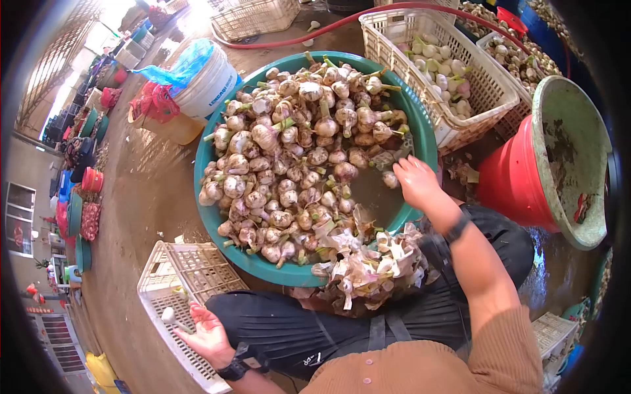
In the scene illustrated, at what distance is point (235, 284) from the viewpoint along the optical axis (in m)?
0.682

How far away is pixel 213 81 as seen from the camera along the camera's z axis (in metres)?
0.552

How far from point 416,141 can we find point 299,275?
1.561 ft

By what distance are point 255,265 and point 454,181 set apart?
730 mm

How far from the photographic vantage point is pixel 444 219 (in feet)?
0.946

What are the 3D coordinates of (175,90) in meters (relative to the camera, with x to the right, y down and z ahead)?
(-0.431, -0.346, 0.459)

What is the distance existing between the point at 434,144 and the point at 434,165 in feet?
0.206

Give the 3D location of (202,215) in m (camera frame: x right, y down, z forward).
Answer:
(-0.348, 0.053, 0.575)

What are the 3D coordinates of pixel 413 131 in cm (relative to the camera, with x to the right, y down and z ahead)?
(29.1, -19.6, 50.5)

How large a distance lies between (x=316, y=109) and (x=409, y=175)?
0.310 meters

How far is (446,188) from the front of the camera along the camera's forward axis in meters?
0.623

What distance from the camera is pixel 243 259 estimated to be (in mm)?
517

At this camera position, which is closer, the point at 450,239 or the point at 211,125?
the point at 450,239

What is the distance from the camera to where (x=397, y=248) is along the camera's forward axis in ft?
1.312

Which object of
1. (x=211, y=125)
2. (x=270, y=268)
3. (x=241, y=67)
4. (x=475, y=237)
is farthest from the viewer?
(x=241, y=67)

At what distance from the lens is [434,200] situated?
0.319m

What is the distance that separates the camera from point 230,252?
531 mm

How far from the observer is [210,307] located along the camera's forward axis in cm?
37.6

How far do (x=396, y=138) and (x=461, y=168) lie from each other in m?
0.330

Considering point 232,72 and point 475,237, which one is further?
point 232,72

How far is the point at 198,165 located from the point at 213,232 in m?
0.245

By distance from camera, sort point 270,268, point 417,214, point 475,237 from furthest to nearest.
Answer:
point 270,268
point 417,214
point 475,237

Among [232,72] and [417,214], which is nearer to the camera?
[417,214]
